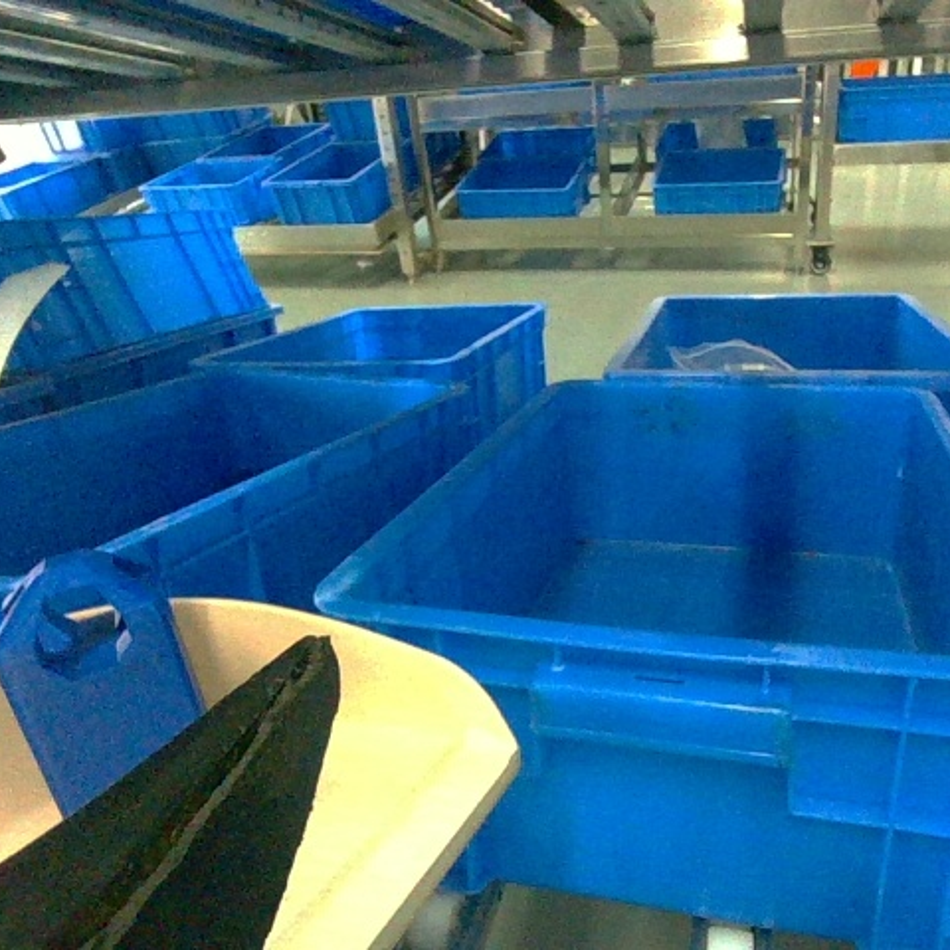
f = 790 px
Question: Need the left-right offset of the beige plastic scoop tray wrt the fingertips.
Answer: left 6.8 centimeters

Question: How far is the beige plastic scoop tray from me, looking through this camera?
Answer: around 28.1 centimeters

